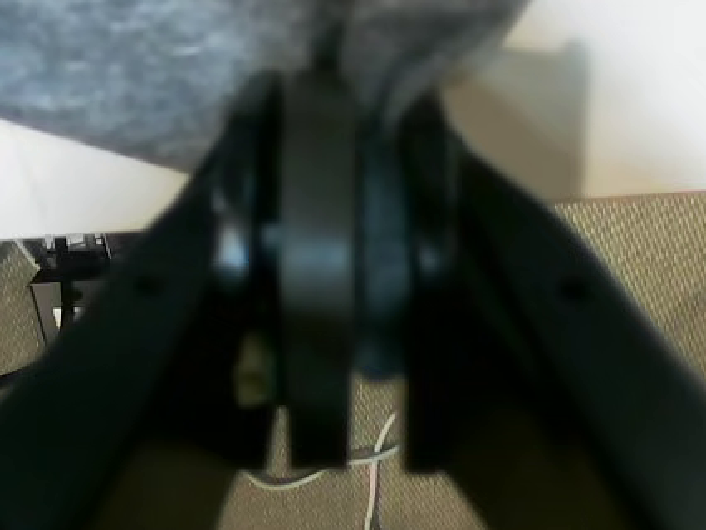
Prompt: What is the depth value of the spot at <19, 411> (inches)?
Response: The spot at <19, 411> sits about 2.8in away.

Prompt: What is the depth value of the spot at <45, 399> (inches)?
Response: The spot at <45, 399> sits about 2.8in away.

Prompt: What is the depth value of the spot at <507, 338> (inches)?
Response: The spot at <507, 338> sits about 3.1in away.

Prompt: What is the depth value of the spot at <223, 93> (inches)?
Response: The spot at <223, 93> sits about 4.5in away.

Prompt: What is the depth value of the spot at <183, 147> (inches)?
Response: The spot at <183, 147> sits about 4.6in away.

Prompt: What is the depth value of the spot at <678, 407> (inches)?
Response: The spot at <678, 407> sits about 2.7in away.

